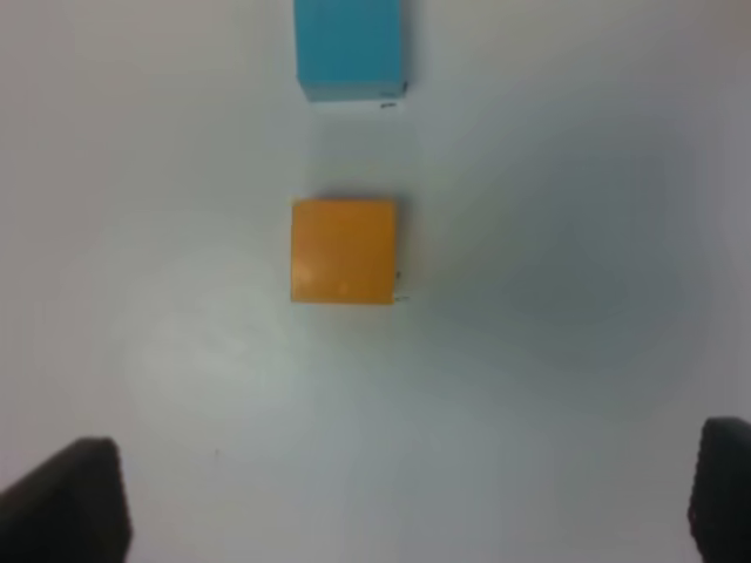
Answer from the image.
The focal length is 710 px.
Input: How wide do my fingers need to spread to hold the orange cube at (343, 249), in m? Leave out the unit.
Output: 0.042
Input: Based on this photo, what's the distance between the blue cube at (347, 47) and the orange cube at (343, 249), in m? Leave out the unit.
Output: 0.079
